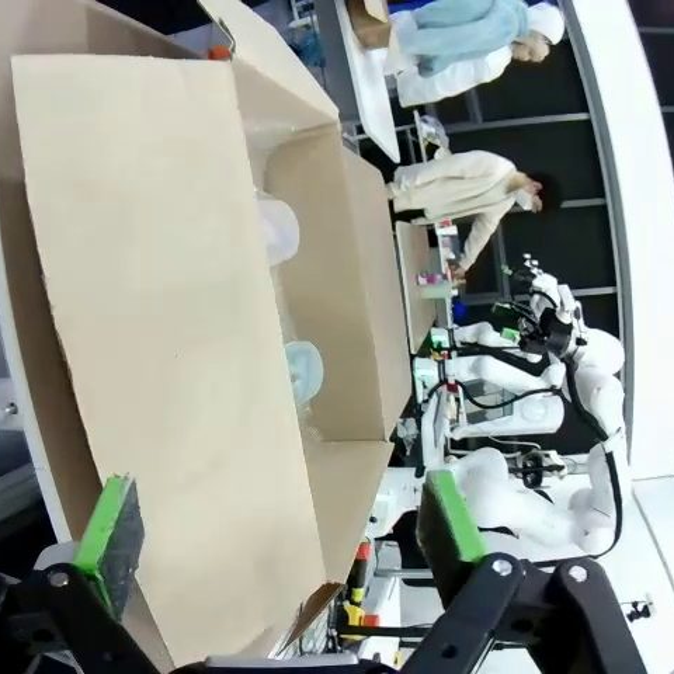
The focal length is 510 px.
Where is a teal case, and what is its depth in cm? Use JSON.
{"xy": [305, 374], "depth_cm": 48.9}
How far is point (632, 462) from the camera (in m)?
4.245
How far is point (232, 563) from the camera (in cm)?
26.4
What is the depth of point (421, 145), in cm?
428.9
